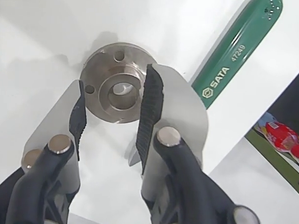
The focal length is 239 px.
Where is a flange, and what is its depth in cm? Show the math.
Pixel: (107, 70)
Edge pixels: (103, 120), (125, 42)
Span in the image = sqrt((125 - 103)^2 + (120 - 42)^2) = 81 px
Actual span ≈ 5.1 cm
Depth = focal length * actual span / span in the image = 239 * 5.1 / 81 = 15.0 cm
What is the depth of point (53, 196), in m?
0.074
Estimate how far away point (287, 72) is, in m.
0.164
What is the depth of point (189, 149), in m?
0.082
